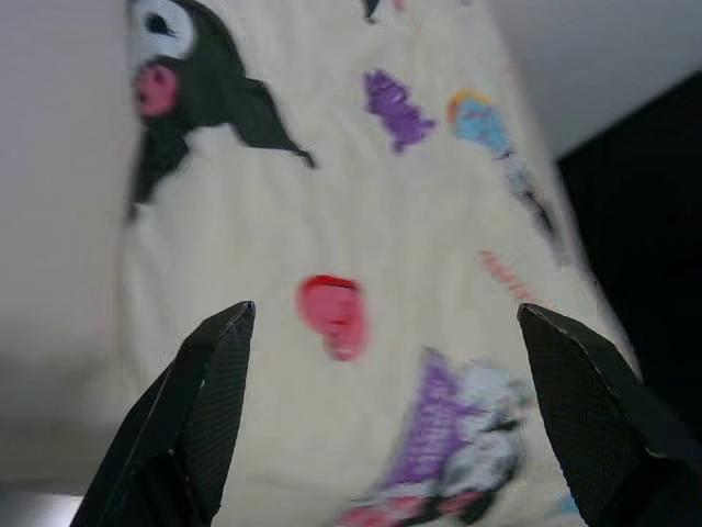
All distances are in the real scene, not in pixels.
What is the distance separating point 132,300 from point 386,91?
39.9 cm

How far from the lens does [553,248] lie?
65.0 centimetres

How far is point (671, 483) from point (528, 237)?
0.598m

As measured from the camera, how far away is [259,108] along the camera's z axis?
0.377 meters

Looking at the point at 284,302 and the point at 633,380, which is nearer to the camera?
the point at 633,380

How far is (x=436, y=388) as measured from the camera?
1.310ft

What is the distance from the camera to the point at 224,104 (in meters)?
0.350

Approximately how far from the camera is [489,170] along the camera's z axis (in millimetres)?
632

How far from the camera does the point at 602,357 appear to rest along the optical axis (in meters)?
0.079

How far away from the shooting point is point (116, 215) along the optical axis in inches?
11.81

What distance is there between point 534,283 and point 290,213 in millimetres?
380

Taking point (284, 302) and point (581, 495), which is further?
point (284, 302)

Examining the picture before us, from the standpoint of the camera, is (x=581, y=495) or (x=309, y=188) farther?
(x=309, y=188)

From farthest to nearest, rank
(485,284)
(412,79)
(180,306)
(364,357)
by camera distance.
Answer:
(412,79) > (485,284) > (364,357) > (180,306)

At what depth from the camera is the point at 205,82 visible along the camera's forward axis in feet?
1.130

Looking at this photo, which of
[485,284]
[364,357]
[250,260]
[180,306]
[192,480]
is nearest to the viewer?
[192,480]

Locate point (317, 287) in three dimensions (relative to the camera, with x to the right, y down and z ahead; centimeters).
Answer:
(-3.0, 2.8, 35.5)

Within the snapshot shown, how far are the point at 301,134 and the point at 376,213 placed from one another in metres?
0.108

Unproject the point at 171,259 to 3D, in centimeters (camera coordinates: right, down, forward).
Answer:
(-12.4, 0.5, 29.1)

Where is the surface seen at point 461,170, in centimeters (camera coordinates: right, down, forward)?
(14.6, -11.1, 58.5)

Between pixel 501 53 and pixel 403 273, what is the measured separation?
59.8cm

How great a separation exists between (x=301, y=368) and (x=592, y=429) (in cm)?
26.6

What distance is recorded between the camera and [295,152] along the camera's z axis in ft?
1.290
